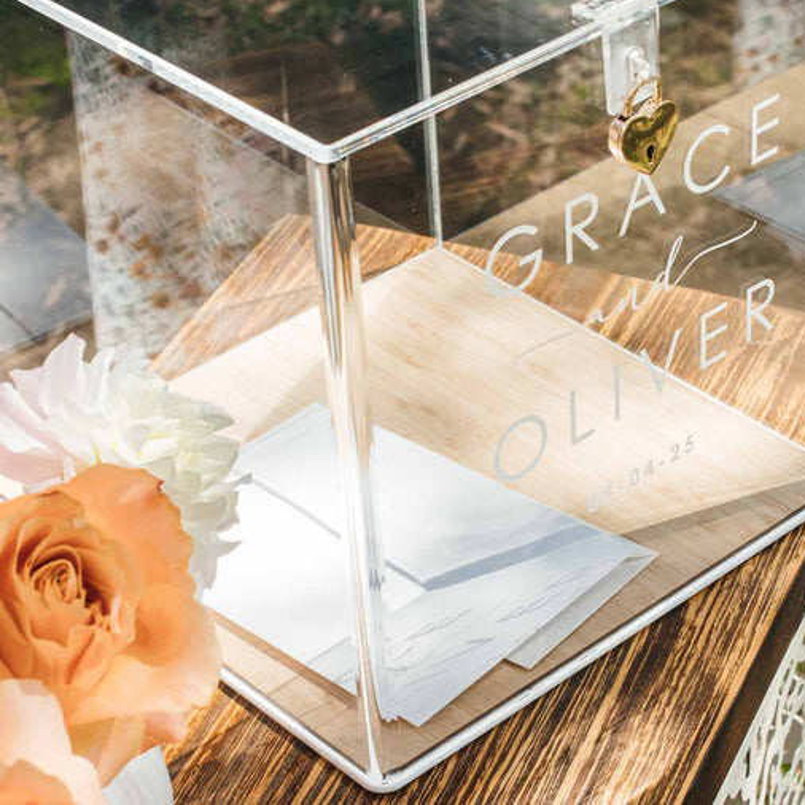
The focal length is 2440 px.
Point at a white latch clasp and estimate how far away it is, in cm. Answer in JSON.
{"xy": [624, 37], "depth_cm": 88.2}
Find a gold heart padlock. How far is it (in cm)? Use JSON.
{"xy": [643, 128], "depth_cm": 90.2}
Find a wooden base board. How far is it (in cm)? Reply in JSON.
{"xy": [482, 395], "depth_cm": 91.2}
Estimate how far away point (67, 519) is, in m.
0.758
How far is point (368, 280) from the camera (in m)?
0.835
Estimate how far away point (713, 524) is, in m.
1.017
